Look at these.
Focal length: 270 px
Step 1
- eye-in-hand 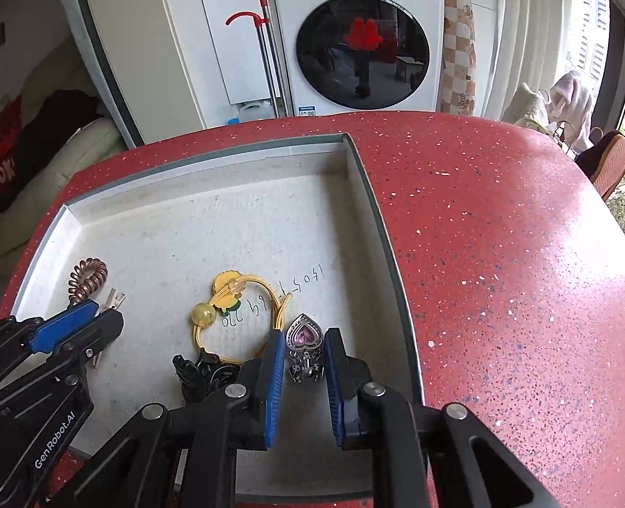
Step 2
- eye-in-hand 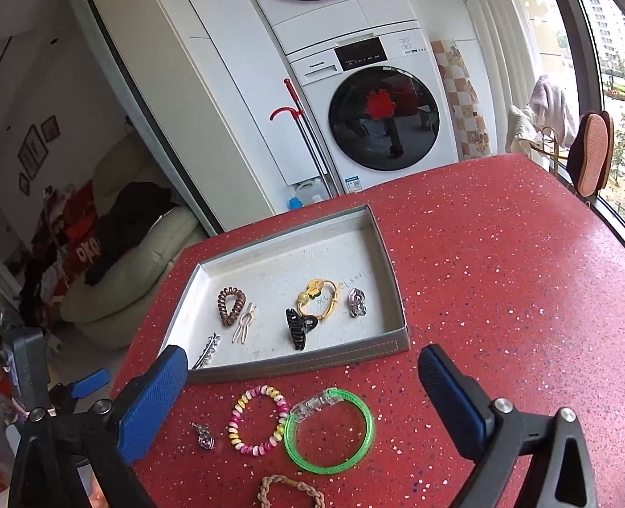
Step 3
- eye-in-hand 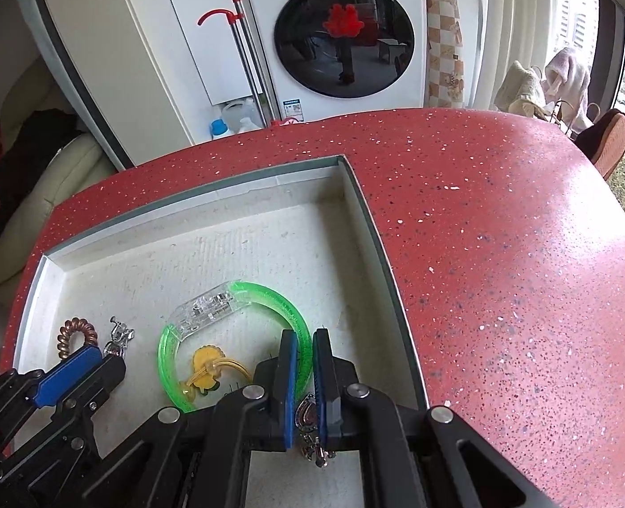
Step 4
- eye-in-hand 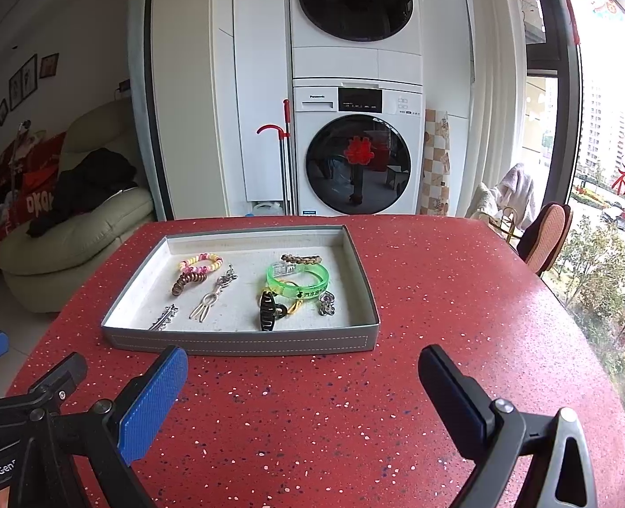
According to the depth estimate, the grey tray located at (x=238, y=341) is 23 cm from the camera.
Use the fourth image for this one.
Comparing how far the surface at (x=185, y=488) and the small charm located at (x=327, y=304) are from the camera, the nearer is the surface at (x=185, y=488).
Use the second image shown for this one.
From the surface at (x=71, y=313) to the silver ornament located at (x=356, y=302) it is 158 cm.
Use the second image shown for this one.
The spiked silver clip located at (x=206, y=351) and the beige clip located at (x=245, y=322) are 6 cm apart.
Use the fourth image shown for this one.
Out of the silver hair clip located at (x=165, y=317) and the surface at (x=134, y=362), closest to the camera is the surface at (x=134, y=362).
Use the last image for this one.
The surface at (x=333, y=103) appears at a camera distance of 108 cm.
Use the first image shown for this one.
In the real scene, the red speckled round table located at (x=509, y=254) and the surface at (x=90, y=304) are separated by 29 cm, point to point.
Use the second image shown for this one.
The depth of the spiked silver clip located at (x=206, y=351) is 30 cm.
